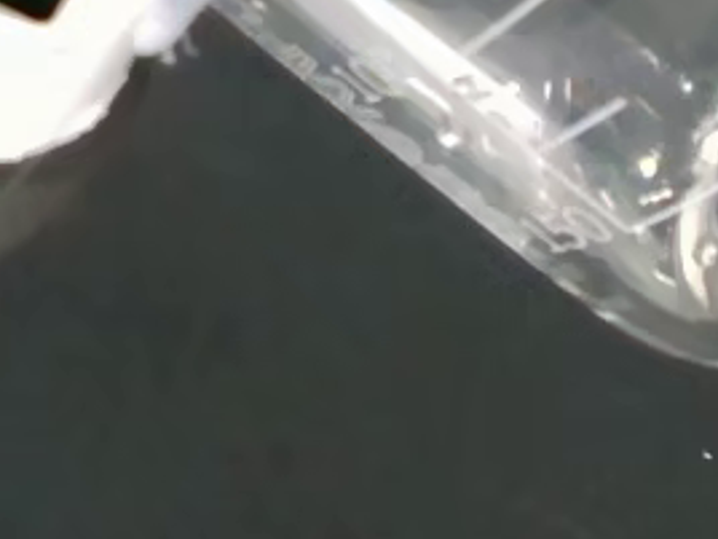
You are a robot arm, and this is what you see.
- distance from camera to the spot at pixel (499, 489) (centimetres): 26
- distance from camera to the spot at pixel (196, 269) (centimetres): 25
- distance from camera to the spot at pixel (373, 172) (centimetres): 26
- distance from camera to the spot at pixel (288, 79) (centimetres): 26
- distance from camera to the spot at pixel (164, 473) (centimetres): 25
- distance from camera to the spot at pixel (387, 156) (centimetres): 26
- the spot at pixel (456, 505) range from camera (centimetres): 26
